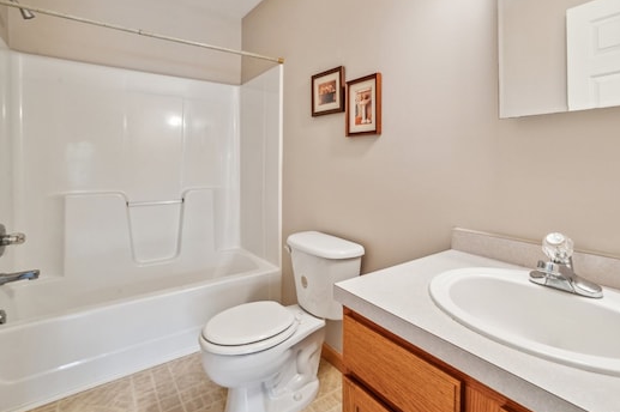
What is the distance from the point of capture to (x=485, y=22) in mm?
1004

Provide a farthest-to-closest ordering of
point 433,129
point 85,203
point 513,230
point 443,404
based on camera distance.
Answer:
1. point 85,203
2. point 433,129
3. point 513,230
4. point 443,404

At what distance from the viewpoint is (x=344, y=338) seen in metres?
0.86

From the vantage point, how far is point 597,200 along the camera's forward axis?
792mm

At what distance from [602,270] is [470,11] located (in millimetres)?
939

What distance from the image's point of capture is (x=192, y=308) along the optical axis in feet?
6.44

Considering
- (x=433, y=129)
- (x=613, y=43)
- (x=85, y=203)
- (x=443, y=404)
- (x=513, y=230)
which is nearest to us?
(x=443, y=404)

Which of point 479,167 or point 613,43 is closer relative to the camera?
point 613,43

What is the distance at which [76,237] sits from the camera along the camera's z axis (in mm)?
2269

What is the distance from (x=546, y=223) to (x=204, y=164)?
2440mm

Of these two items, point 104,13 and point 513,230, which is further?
point 104,13

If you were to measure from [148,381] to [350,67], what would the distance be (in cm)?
196

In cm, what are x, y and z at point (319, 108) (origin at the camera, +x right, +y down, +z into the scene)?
(6, -58, 179)

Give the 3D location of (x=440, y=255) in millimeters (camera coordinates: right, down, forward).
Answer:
(462, 171, 1068)

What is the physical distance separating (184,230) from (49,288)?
0.86 m

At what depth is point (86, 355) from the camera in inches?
68.3

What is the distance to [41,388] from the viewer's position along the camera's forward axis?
5.40 ft

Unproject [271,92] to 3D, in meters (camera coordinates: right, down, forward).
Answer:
(-0.27, -0.84, 2.26)

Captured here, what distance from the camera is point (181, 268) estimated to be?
2.63 metres

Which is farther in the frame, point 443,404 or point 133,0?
point 133,0

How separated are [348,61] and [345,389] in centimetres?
145

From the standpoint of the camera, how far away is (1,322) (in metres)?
1.76

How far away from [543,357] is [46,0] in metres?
3.15
